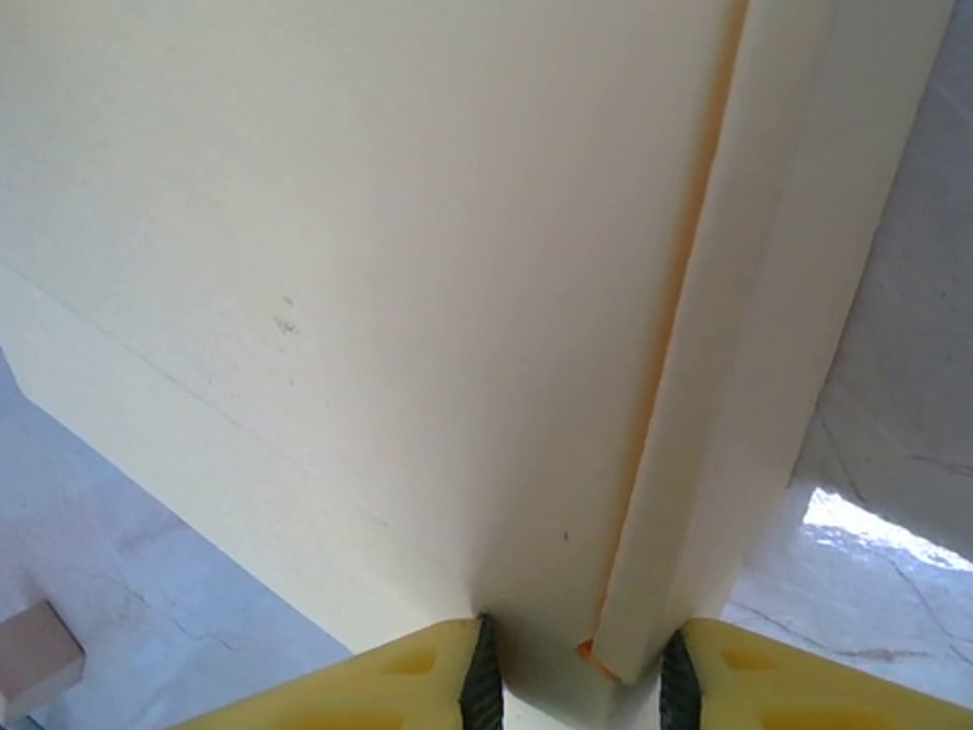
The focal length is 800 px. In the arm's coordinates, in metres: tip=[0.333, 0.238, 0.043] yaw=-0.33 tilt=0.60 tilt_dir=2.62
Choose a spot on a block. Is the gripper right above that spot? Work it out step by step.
Block: pixel (27, 659)
Where the gripper would land: (580, 659)
Error right in the picture ≈ -0.281 m
Error up in the picture ≈ -0.151 m
Picture right, in the arm's axes = (cos(yaw), sin(yaw)) = (cos(-0.33), sin(-0.33)) = (0.946, -0.324)
Picture up, in the arm's axes = (-sin(yaw), cos(yaw)) = (0.324, 0.946)
Move = error right × picture right + error up × picture up = -0.281 × (0.946, -0.324) + (-0.151) × (0.324, 0.946) = (-0.315, -0.052) m
Target = tip + move = (0.333, 0.238) + (-0.315, -0.052) = (0.018, 0.186) m
Length of the move = √((-0.315)² + (-0.052)²) = 0.319 m
Lined up (within 0.02 m)? 0.319 ≥ 0.02, so no
